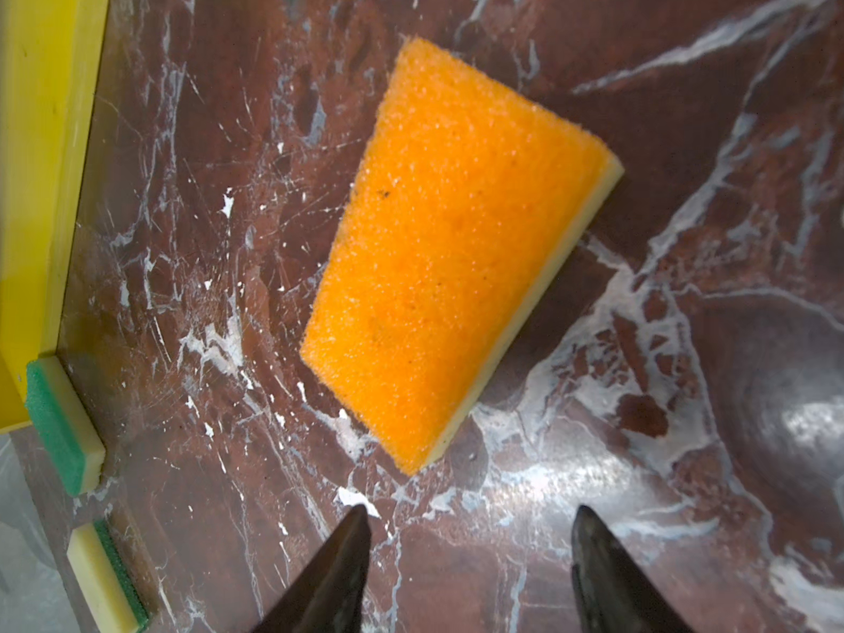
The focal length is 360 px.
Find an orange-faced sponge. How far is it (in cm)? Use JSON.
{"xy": [484, 183], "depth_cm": 9.9}
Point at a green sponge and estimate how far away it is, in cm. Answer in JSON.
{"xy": [54, 407], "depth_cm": 34.6}
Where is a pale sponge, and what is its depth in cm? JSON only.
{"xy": [107, 589], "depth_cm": 36.1}
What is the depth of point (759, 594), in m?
0.10
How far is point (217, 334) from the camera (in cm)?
21.6
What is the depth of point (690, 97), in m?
0.09
